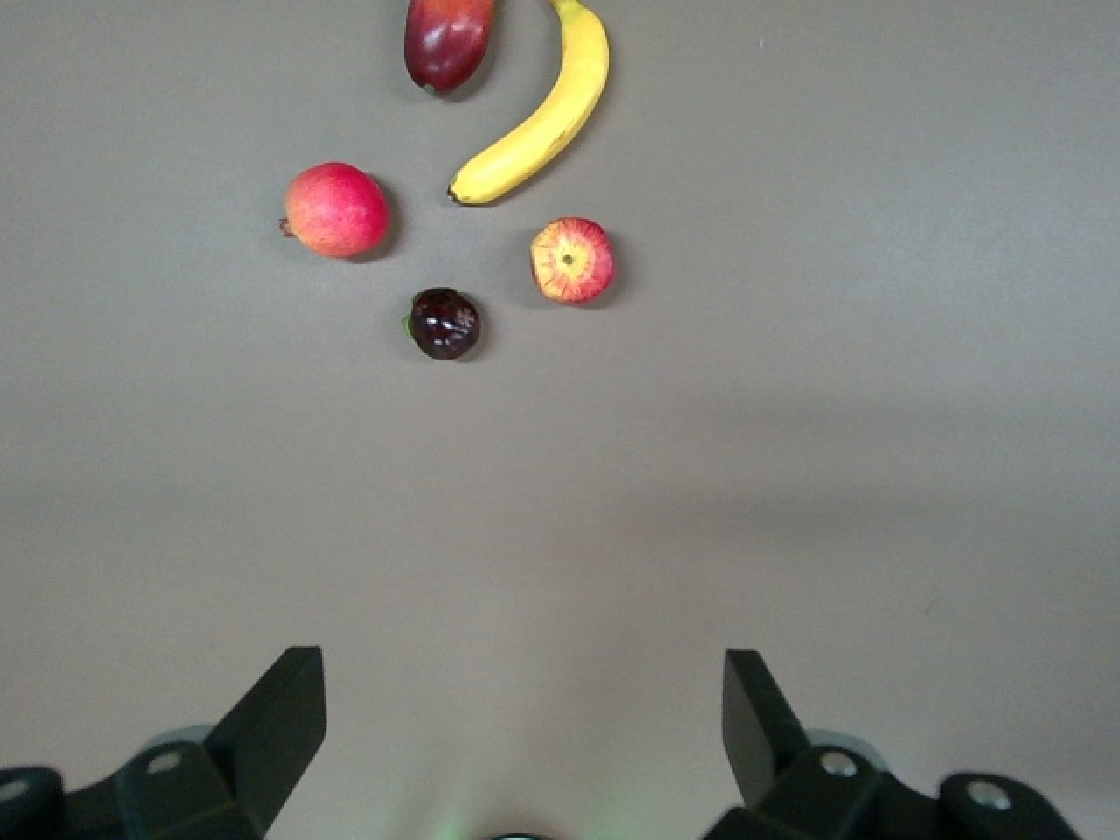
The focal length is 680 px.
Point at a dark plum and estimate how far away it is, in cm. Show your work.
Pixel: (445, 324)
Edges: (416, 295), (469, 348)
Apparent span = sqrt((469 - 416)^2 + (348 - 295)^2) = 75 px
Physical span ≈ 6.2 cm
Distance = focal length * physical span / apparent span = 680 * 6.2 / 75 = 56.2 cm
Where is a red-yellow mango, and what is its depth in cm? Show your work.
Pixel: (447, 35)
Edges: (405, 47), (487, 47)
Apparent span = 487 - 405 = 82 px
Physical span ≈ 6.4 cm
Distance = focal length * physical span / apparent span = 680 * 6.4 / 82 = 53.1 cm
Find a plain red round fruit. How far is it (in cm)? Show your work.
Pixel: (336, 209)
Edges: (317, 252), (358, 169)
Apparent span = sqrt((358 - 317)^2 + (252 - 169)^2) = 93 px
Physical span ≈ 7.4 cm
Distance = focal length * physical span / apparent span = 680 * 7.4 / 93 = 54.1 cm
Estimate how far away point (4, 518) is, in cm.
65.0
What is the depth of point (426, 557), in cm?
64.5
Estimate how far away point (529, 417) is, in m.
0.62
